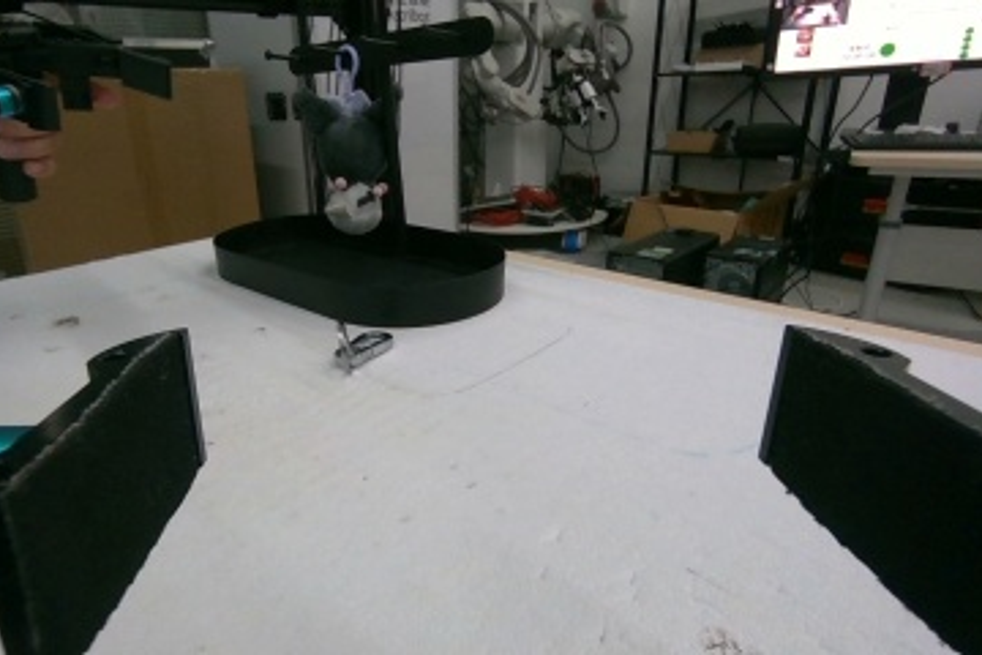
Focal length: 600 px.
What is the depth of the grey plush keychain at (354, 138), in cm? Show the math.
Actual size ~ 5.9 cm
Endpoints: (316, 150), (382, 131)
Apparent size = sqrt((382 - 316)**2 + (150 - 131)**2) = 69 px
Depth = focal length * actual size / apparent size = 600 * 5.9 / 69 = 51.3 cm
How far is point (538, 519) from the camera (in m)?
0.222
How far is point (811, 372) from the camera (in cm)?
7.6
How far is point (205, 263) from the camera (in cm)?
58.5
